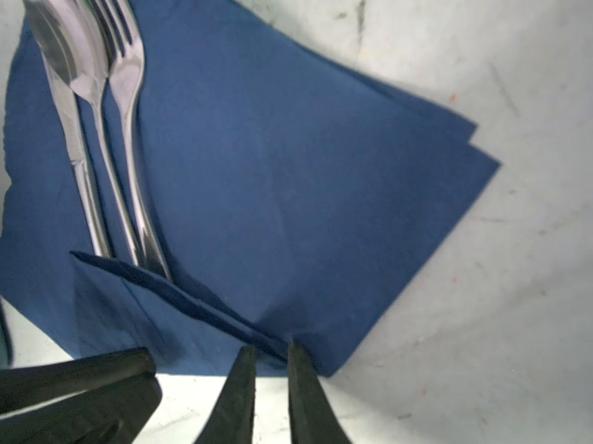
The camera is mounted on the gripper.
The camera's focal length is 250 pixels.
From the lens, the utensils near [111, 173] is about 4 in away.
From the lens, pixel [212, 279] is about 4 in away.
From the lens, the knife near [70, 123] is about 4 in away.
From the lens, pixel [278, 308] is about 4 in away.
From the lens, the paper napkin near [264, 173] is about 3 in away.
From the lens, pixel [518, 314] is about 3 in away.
